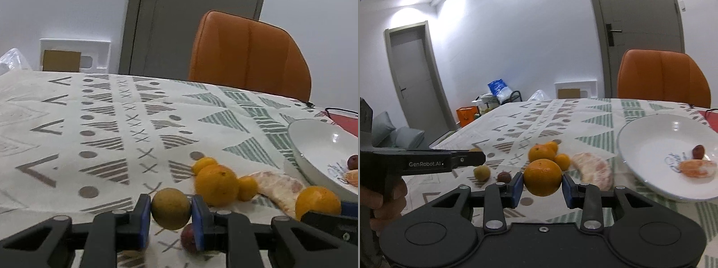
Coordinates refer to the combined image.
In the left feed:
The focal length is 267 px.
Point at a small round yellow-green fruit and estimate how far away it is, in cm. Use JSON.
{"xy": [170, 208], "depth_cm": 13.4}
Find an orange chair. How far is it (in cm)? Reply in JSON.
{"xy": [246, 56], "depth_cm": 83.3}
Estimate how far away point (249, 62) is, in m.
0.844
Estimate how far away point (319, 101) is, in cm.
116.9
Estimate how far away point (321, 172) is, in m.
0.267
